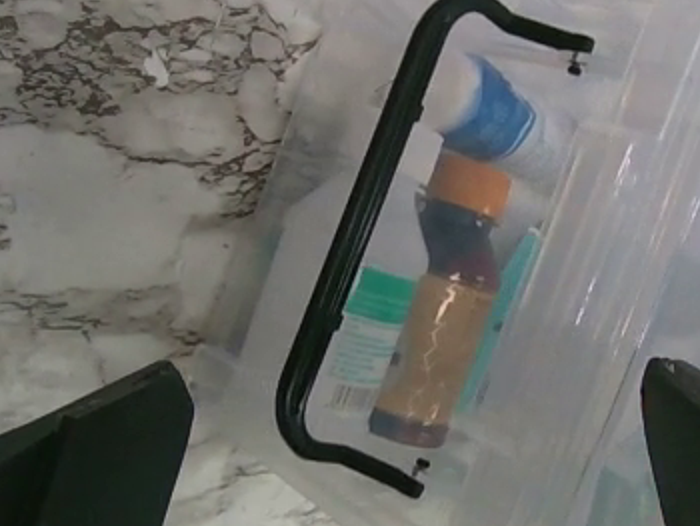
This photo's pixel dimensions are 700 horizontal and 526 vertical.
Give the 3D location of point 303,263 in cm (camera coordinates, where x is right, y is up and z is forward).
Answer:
(-1.5, 0.0, 25.9)

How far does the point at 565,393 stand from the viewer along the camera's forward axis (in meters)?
0.15

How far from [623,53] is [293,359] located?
0.10 metres

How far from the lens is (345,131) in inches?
10.20

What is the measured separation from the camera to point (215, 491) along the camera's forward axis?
0.883ft

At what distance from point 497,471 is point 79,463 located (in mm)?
86

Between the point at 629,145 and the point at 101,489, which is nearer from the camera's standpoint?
the point at 101,489

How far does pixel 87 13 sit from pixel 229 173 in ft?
0.19

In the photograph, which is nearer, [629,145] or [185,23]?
[629,145]

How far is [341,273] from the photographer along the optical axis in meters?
0.17

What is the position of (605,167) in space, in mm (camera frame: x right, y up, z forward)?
(52, 20, 156)

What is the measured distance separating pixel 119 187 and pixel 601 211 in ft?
0.41

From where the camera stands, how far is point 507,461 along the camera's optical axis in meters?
0.16

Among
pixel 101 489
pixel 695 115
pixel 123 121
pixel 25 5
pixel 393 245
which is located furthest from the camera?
pixel 393 245

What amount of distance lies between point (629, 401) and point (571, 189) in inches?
1.79

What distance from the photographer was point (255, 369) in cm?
26.2

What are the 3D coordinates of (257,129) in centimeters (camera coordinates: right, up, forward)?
(-2.7, 4.0, 23.9)

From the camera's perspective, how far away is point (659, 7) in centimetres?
16.2

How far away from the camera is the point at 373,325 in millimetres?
236

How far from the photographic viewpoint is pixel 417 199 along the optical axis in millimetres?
244

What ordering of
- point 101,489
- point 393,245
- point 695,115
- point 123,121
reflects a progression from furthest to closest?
point 393,245, point 123,121, point 695,115, point 101,489

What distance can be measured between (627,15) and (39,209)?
14.7 cm

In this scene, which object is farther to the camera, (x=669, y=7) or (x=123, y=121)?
(x=123, y=121)
